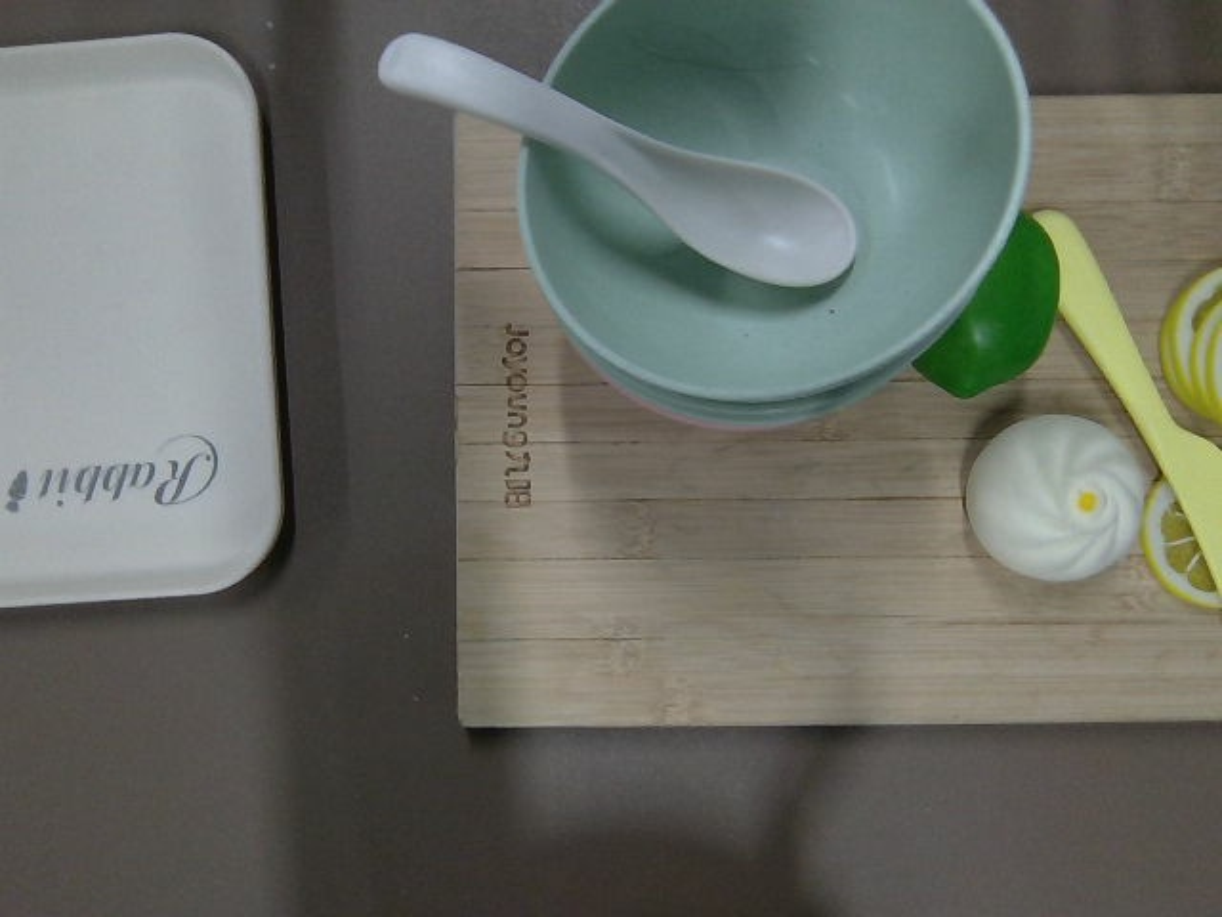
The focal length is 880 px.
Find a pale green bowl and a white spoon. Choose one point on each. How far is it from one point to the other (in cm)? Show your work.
Pale green bowl: pixel (917, 287), depth ≈ 25.3 cm
White spoon: pixel (650, 182), depth ≈ 26.7 cm
Gap across the image ≈ 8.3 cm
Depth gap = 26.7 − 25.3 = 1.4 cm
Distance = √(gap across the image² + depth gap²) = √(8.3² + 1.4²) = 8.4 cm
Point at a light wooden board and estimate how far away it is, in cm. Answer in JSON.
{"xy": [764, 612], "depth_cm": 34.1}
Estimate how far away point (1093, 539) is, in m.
0.305
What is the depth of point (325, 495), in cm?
35.6
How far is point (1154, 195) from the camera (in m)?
0.340
